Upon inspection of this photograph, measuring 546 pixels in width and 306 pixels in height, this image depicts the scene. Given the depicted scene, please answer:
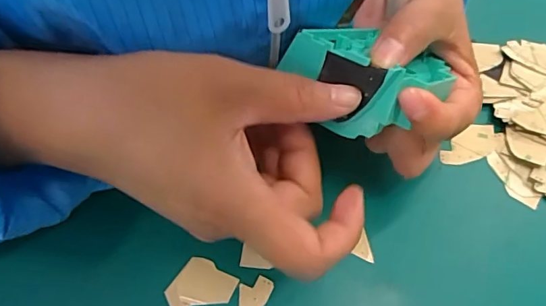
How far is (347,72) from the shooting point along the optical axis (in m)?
0.216

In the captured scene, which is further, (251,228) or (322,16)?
(322,16)

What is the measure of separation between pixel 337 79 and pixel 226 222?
0.283 ft

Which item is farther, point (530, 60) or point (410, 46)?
point (530, 60)

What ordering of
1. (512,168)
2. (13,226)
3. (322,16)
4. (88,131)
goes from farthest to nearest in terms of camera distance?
1. (512,168)
2. (322,16)
3. (13,226)
4. (88,131)

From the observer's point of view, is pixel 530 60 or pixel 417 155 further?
pixel 530 60

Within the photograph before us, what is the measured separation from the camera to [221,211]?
0.578 ft

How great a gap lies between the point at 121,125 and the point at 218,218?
4.8 centimetres

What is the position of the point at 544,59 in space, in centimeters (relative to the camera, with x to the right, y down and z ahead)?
(19.5, -6.7, 33.1)

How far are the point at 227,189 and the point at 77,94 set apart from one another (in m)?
0.063

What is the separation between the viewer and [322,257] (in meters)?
0.186

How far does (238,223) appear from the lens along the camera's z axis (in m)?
0.177

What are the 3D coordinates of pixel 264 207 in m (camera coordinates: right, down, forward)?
(-0.003, 0.021, 0.179)

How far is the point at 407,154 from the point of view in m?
0.242

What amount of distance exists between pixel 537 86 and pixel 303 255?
23.1 cm

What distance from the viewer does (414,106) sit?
208 millimetres

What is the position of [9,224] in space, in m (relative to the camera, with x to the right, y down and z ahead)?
(-0.104, 0.028, 0.196)

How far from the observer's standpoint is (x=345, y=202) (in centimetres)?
20.7

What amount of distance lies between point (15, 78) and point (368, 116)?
0.142 metres

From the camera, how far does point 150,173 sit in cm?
17.5

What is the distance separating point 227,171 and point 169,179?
2.1 cm

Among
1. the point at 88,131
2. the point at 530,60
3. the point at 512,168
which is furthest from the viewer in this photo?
the point at 530,60

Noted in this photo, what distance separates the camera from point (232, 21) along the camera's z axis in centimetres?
20.9
